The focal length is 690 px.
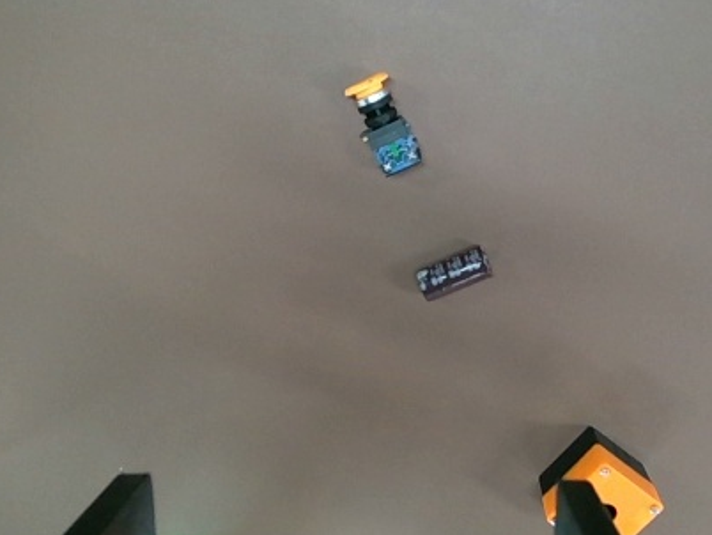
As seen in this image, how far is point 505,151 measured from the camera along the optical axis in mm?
569

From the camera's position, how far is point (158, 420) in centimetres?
69.1

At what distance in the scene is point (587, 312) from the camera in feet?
1.975

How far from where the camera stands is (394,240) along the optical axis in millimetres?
605

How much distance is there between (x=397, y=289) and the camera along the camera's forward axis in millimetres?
619

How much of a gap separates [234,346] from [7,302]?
0.220 metres

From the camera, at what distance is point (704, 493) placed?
2.100 feet

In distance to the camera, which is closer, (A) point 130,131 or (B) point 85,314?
(A) point 130,131

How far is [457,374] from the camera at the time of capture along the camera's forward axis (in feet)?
2.086

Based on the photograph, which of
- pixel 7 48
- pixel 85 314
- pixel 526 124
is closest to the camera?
pixel 526 124

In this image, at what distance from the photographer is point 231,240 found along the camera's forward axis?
2.050 ft

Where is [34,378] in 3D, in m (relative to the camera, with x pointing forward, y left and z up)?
(0.695, 0.313, -0.108)

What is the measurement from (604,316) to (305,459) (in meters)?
0.319

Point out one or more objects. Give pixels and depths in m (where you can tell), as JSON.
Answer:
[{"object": "yellow-capped button", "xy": [385, 130], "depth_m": 0.552}, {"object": "orange box", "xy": [601, 484]}]

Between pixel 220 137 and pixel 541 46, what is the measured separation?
280mm

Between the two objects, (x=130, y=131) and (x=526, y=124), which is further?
(x=130, y=131)

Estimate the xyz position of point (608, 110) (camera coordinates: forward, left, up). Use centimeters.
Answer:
(54.8, -20.8, 13.0)

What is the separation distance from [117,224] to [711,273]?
530 mm
